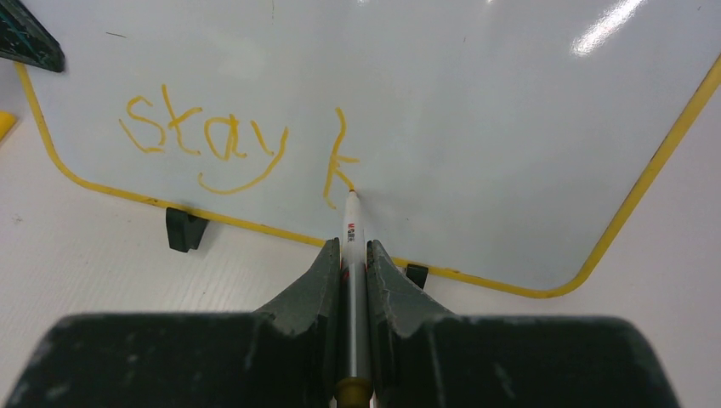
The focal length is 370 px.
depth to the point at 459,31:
165 millimeters
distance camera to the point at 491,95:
176 millimeters
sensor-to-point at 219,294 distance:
250 millimeters
